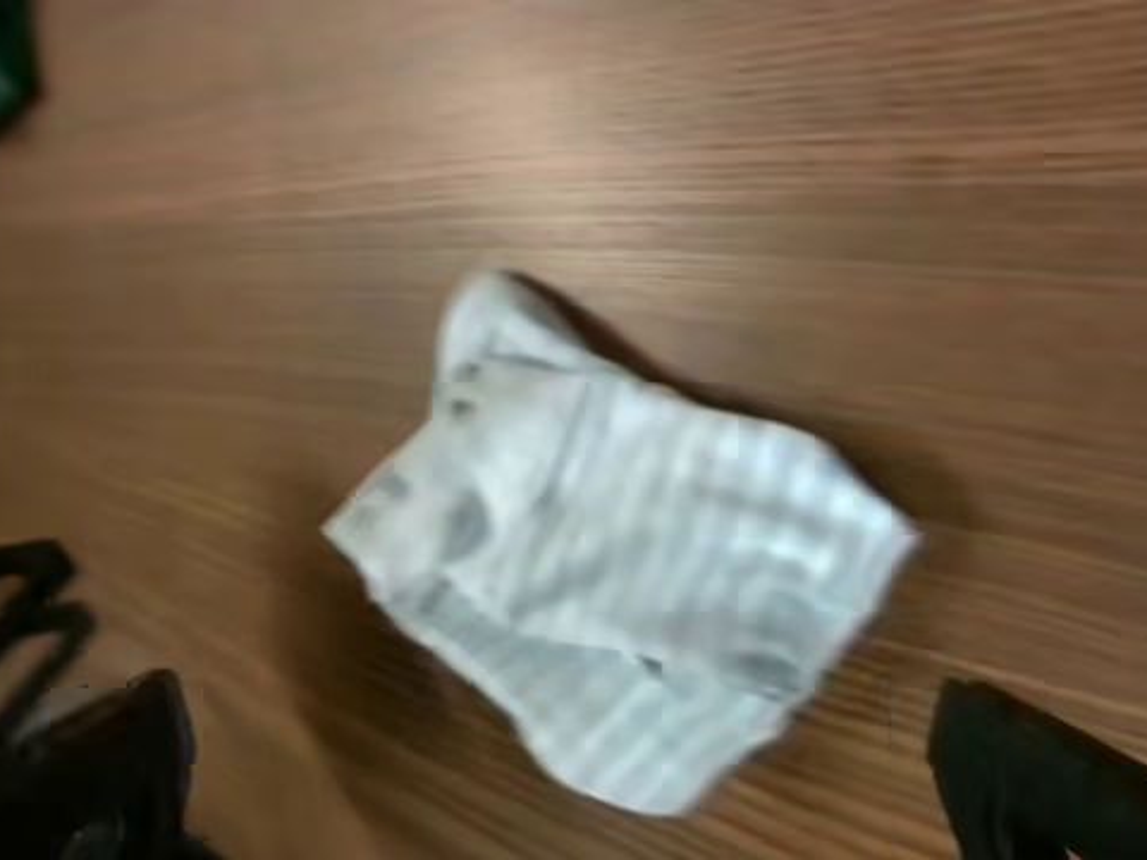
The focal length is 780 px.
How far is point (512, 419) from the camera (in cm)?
22.4
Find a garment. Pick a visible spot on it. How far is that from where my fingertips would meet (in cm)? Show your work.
Where the fingertips would meet: at (576, 712), depth ≈ 9.5 cm
Garment: at (620, 541), depth ≈ 21.0 cm
Forward = object depth − fingertip depth = 21.0 − 9.5 = 11.5 cm
Right of the fingertips ≈ 1.2 cm
Down from the fingertips ≈ -0.4 cm
Total distance = √(forward² + right² + down²) = √(11.5² + 1.2² + (-0.4)²) = 11.6 cm
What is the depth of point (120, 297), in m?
0.41
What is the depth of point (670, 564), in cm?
20.4
